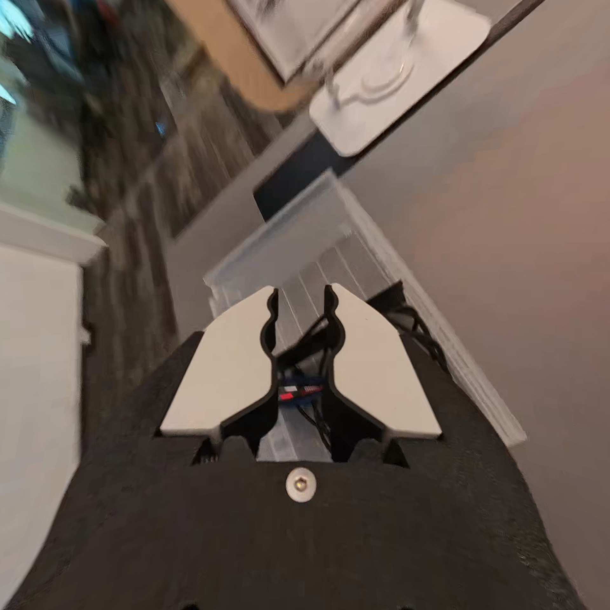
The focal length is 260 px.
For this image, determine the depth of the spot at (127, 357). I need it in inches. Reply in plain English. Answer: The spot at (127, 357) sits about 77.6 inches away.
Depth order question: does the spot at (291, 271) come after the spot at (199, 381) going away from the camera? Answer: Yep
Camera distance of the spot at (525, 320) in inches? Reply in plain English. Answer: Close to 9.7 inches.
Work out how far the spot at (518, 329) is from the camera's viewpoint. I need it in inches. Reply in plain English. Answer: Somewhere near 9.7 inches.
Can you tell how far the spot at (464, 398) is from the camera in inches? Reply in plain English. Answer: It's roughly 2.8 inches from the lens.
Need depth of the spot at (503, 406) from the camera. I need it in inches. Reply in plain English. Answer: Around 9.5 inches.
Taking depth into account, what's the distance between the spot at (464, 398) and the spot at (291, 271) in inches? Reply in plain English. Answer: I get 13.1 inches.
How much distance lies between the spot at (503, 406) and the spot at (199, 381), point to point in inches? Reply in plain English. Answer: Close to 11.2 inches.
